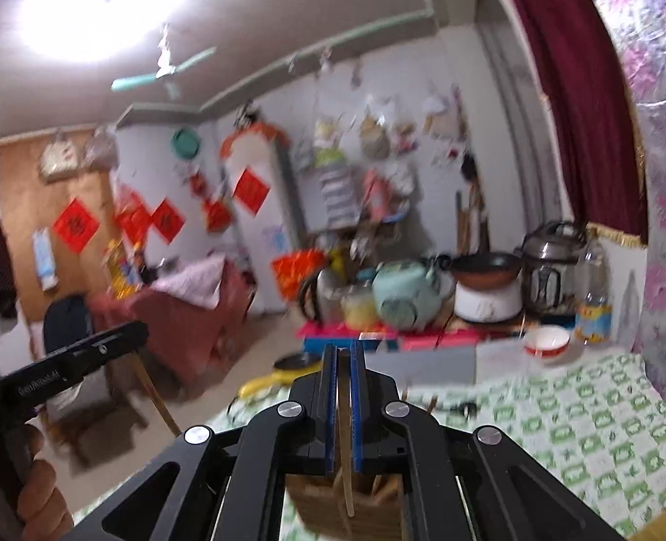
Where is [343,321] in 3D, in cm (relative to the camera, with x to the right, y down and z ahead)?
(4.1, 20.2, 115.1)

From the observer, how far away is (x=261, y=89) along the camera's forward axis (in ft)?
7.94

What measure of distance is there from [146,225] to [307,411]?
277.1cm

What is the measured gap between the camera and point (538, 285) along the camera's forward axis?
2.325 feet

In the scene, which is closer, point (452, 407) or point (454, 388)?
point (452, 407)

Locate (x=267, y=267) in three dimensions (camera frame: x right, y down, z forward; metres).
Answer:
(-0.616, -0.033, 2.747)

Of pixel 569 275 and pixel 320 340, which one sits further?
pixel 320 340

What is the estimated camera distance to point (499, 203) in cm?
190.1

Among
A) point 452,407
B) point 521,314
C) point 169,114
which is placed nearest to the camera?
point 452,407

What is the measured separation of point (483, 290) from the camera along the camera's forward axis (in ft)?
2.54

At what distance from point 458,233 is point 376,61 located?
65.01 inches

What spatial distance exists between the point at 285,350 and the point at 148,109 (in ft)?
7.80

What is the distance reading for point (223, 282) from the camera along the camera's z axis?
194.3 centimetres

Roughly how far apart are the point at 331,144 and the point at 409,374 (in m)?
2.23

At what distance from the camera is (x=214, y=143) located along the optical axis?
2898 millimetres

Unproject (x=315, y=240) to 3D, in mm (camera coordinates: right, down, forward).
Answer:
(-154, -265, 2616)

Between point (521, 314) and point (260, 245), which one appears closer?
point (521, 314)

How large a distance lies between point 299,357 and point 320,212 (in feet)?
6.61

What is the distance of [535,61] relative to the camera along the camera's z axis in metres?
0.66

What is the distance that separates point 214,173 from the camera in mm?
2940

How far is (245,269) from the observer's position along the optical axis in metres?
3.00

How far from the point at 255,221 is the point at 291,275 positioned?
0.78m

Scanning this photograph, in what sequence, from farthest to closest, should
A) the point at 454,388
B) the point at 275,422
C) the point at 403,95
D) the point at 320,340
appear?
the point at 403,95 → the point at 320,340 → the point at 454,388 → the point at 275,422
